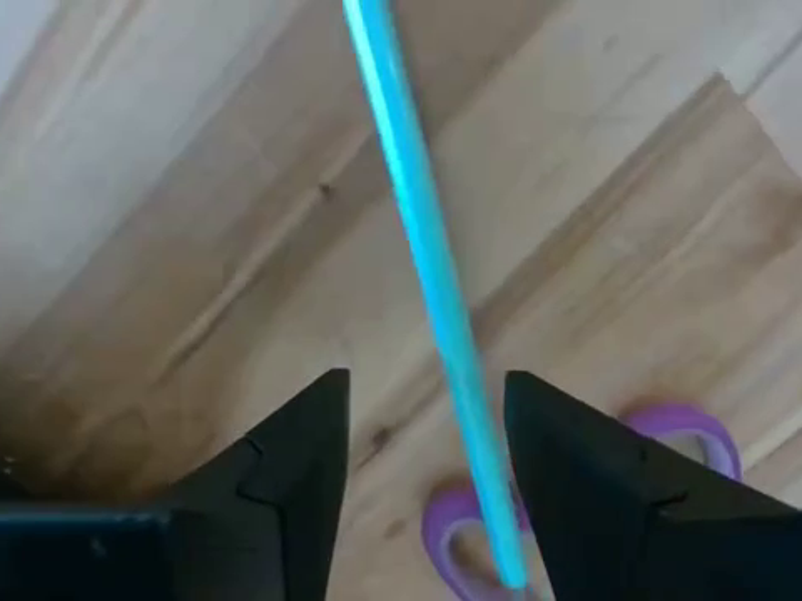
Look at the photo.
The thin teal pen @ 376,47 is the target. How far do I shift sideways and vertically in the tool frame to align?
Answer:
1.2 cm left / 6.6 cm up.
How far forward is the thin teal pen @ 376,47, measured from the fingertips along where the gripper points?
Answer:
~0.9 cm.
